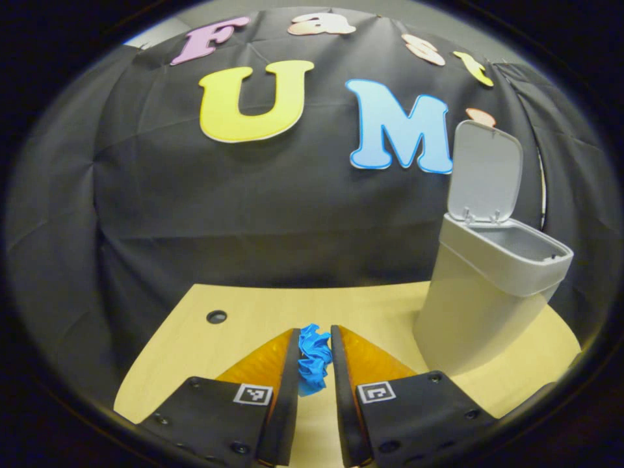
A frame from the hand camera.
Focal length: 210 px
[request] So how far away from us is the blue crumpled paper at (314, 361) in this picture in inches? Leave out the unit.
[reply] 3.8
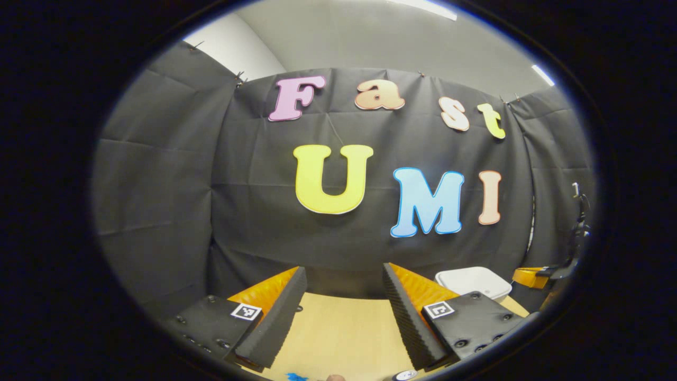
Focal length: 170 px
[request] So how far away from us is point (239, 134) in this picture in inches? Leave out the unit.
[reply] 28.6
